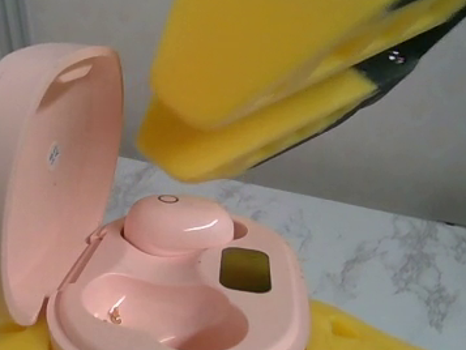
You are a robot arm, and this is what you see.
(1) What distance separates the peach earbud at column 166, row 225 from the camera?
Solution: 9.4 cm, roughly.
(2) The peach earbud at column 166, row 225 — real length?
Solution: Around 2.1 cm long.
